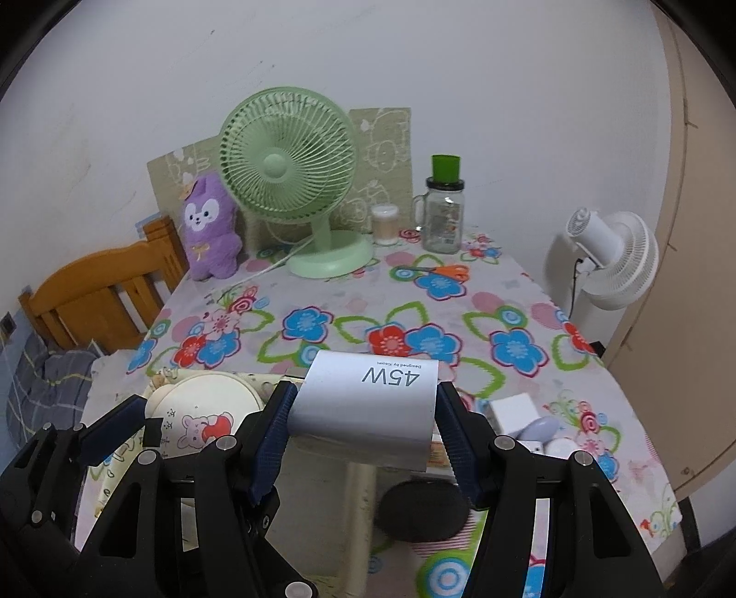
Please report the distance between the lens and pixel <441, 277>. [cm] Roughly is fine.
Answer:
46 cm
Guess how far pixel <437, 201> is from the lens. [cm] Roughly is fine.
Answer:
46 cm
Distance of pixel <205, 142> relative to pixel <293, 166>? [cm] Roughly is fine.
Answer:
31 cm
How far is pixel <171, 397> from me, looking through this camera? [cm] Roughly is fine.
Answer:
12 cm
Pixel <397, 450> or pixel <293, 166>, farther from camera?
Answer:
pixel <293, 166>
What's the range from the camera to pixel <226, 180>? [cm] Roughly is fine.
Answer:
36 cm
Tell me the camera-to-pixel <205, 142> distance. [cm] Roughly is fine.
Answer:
44 cm
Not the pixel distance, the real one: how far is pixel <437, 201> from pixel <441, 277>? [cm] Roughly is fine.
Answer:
14 cm
